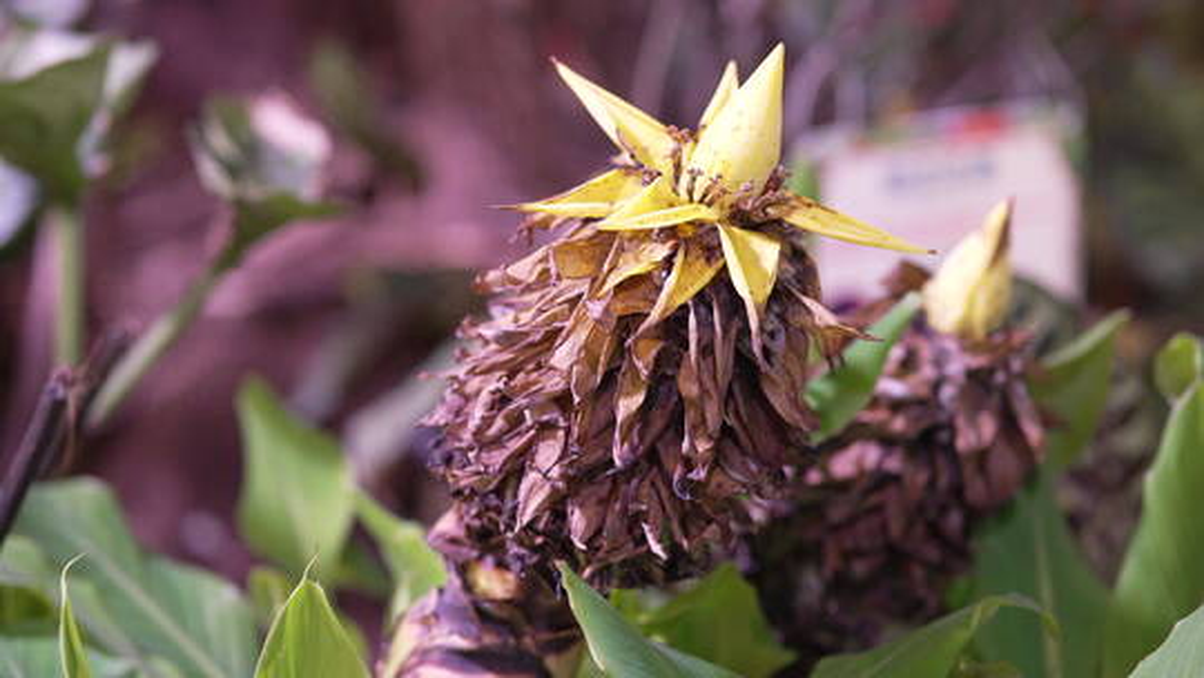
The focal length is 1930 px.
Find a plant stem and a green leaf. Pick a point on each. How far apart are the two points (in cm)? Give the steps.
Plant stem: pixel (152, 346), depth ≈ 98.8 cm
Green leaf: pixel (290, 487), depth ≈ 93.1 cm
Offset in the image plane ≈ 10.5 cm
Depth offset = 98.8 - 93.1 = 5.7 cm
Straight-line distance = sqrt(offset in the image plane^2 + depth offset^2) = sqrt(10.5^2 + 5.7^2) = 11.9 cm
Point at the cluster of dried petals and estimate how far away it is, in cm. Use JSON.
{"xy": [647, 351], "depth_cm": 61.5}
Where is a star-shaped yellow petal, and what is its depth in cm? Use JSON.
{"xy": [843, 226], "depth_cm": 62.9}
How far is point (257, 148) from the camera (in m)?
1.02
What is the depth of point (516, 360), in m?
0.64
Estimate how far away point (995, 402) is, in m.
0.73
